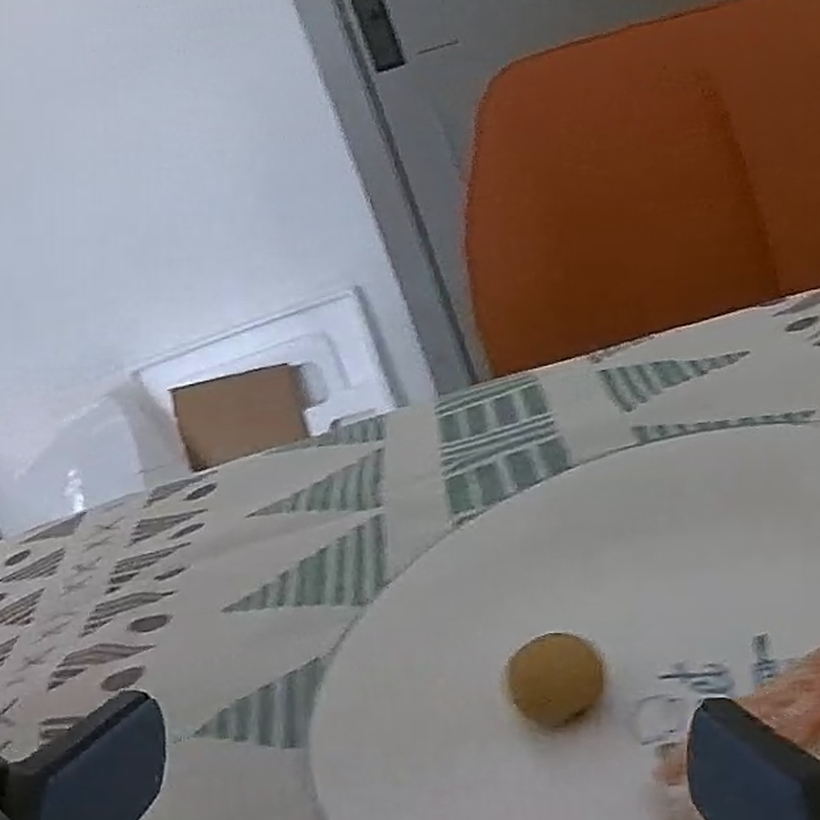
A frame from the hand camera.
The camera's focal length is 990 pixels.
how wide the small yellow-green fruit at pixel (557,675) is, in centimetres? Best guess: 2.6cm.
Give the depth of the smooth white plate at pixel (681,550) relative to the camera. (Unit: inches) It's roughly 11.9in from the lens.
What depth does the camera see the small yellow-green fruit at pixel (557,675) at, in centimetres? Its depth is about 25.9cm.
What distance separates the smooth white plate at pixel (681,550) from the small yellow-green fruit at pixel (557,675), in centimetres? 7.0cm
